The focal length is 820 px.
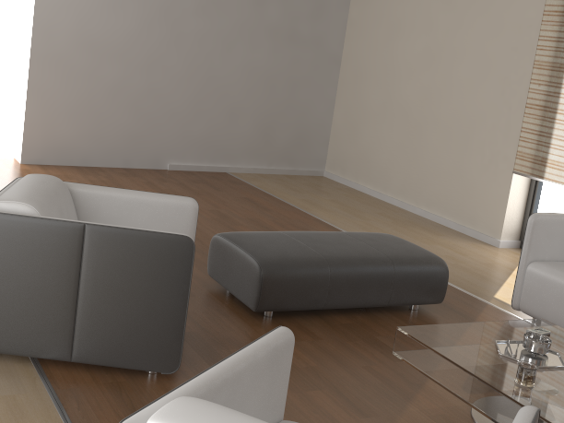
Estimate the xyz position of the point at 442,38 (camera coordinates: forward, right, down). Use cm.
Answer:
(757, 147, -159)

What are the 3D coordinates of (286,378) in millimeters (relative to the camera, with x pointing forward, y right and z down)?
(2505, 10, 501)

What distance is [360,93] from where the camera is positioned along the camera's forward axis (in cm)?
865

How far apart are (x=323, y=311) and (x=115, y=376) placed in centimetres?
157

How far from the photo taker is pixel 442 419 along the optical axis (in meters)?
3.61

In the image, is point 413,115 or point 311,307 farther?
point 413,115

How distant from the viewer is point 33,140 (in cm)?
751

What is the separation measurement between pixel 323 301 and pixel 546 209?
121 inches

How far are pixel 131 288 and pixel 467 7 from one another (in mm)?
4997

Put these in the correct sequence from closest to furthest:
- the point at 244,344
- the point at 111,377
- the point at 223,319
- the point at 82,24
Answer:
the point at 111,377 → the point at 244,344 → the point at 223,319 → the point at 82,24

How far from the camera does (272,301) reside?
438 cm

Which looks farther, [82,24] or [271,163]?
[271,163]

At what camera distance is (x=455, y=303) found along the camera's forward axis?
207 inches

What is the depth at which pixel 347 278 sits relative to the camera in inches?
180

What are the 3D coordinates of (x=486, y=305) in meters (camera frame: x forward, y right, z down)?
(5.32, 1.28, 0.59)

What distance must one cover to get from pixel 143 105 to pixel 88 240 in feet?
15.8

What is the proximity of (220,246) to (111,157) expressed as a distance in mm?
3555

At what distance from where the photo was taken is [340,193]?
831 cm

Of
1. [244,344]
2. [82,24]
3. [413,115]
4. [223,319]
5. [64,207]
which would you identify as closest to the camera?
[64,207]

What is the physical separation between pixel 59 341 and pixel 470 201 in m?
4.68

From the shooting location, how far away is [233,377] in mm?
2157

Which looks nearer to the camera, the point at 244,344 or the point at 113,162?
the point at 244,344

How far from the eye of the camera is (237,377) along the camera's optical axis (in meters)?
2.17
